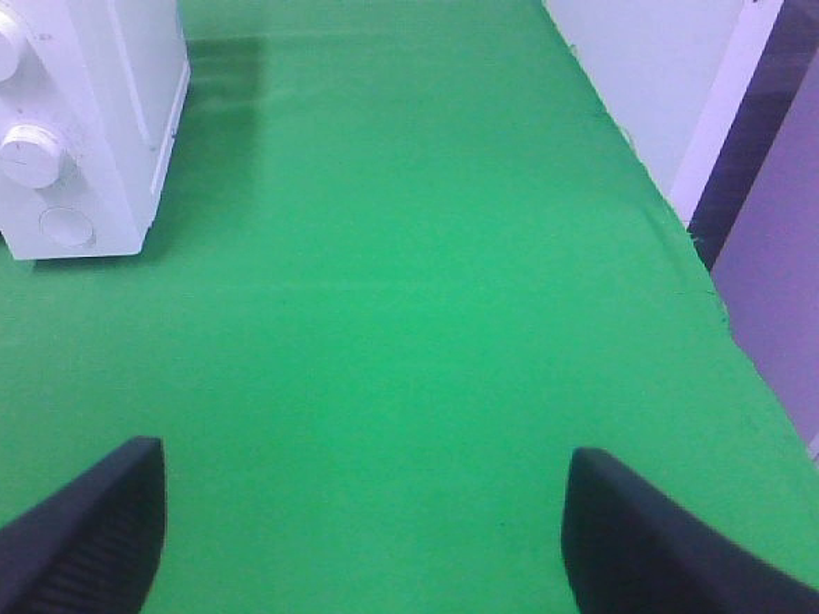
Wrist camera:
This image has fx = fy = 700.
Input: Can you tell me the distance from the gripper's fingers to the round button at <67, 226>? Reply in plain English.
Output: I estimate 0.44 m.
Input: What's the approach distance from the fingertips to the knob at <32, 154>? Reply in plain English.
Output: 0.35 m more.
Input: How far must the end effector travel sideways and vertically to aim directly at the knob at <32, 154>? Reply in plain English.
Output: 0.21 m to the left and 0.01 m up should do it.
